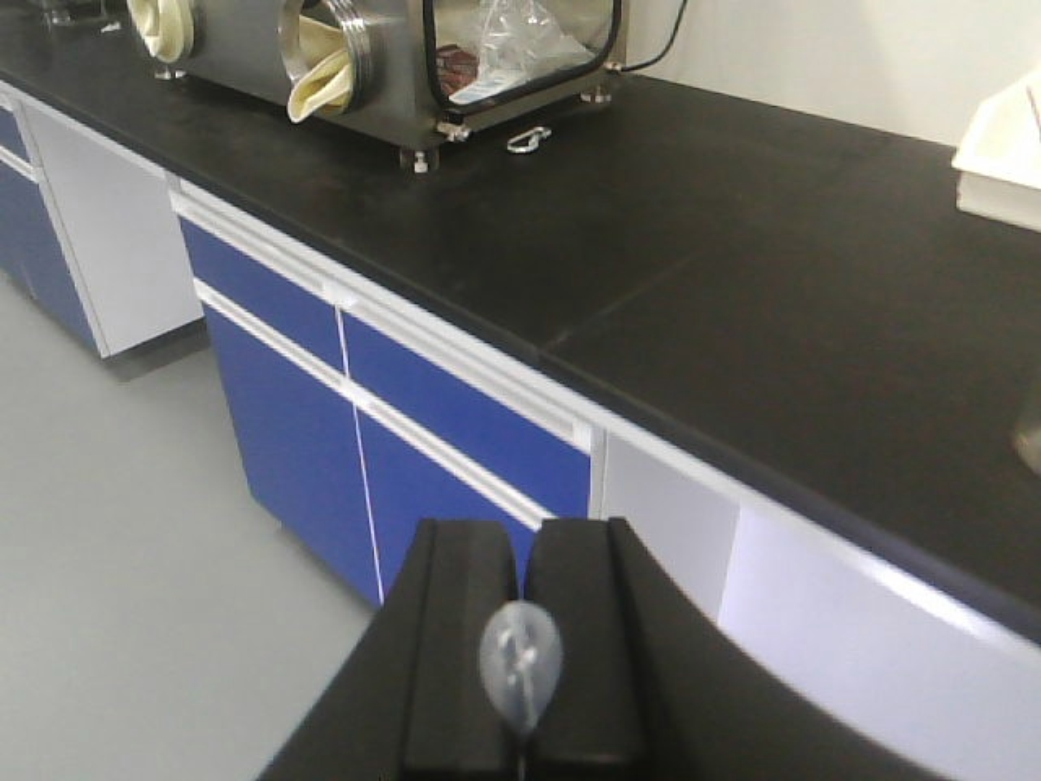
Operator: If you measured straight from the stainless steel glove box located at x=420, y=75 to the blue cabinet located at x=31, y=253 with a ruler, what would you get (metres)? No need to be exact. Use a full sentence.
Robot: The 3D distance between the stainless steel glove box located at x=420, y=75 and the blue cabinet located at x=31, y=253 comes to 1.44 metres.
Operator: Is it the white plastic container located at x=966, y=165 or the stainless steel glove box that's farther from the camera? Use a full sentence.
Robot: Measured from the camera, the farther of the white plastic container located at x=966, y=165 and the stainless steel glove box is the stainless steel glove box.
